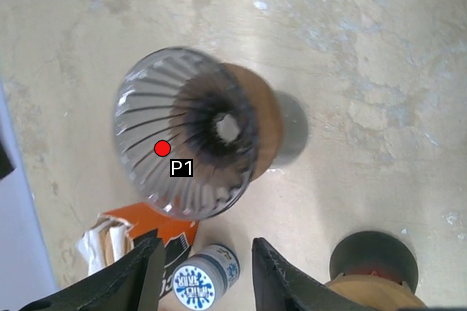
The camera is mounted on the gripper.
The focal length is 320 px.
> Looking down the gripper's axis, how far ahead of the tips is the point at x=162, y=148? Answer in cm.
Around 11.3 cm forward.
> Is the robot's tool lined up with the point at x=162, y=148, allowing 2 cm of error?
no
